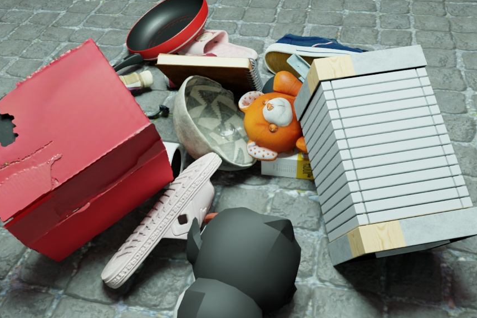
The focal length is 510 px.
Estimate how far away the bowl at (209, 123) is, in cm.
86.1
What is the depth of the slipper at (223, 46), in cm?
114.4
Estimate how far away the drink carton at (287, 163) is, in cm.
85.0
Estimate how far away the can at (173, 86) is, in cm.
106.8
